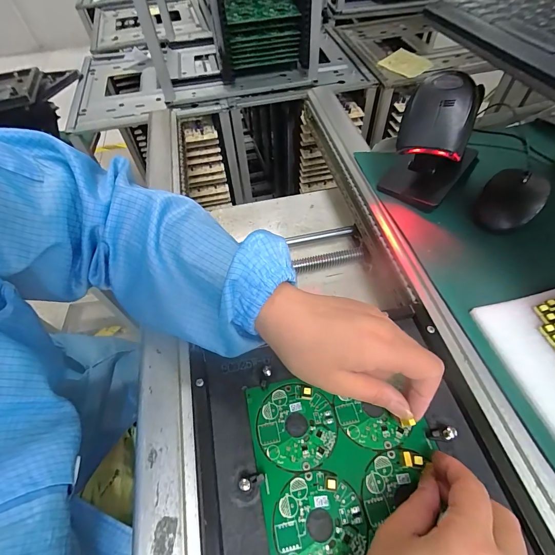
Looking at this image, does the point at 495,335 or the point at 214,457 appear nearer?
the point at 214,457

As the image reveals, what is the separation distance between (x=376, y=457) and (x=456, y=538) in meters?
0.09

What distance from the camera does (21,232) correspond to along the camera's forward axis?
23.6cm

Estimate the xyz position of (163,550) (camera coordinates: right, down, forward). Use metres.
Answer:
(-0.079, 0.190, 0.215)

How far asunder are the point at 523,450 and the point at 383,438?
4.18 inches

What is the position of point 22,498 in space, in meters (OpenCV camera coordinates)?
(-0.161, 0.140, 0.196)

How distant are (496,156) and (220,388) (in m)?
0.48

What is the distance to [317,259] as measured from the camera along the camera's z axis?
17.80 inches

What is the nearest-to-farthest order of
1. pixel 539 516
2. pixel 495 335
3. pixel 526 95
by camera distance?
pixel 539 516 → pixel 495 335 → pixel 526 95

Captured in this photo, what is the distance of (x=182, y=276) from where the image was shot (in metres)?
0.27

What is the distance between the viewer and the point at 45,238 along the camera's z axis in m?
0.25

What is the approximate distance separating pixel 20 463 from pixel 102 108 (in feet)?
2.27

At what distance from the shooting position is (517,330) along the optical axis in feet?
0.95

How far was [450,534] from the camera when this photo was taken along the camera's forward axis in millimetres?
164

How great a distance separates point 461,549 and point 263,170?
145.8cm

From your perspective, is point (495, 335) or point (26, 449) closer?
point (26, 449)

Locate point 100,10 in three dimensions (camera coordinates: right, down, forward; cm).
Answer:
(-57.6, -86.8, 100.9)

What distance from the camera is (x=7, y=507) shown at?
189 millimetres

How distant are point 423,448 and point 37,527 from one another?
0.897 feet

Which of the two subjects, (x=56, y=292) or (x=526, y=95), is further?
(x=526, y=95)

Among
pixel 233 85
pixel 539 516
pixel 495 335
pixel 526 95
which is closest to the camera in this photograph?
pixel 539 516

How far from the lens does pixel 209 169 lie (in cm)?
72.3

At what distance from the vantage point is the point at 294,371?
0.784ft
